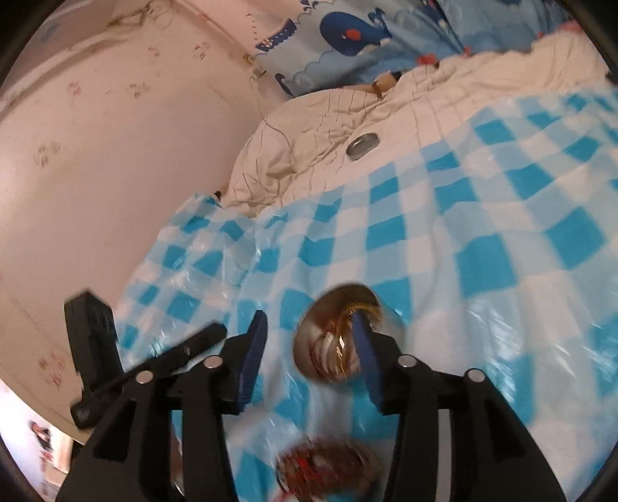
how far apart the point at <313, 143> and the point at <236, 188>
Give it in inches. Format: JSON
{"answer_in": 12.0}
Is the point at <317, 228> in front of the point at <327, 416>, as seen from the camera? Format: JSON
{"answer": false}
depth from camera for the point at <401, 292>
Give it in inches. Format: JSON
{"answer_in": 8.9}
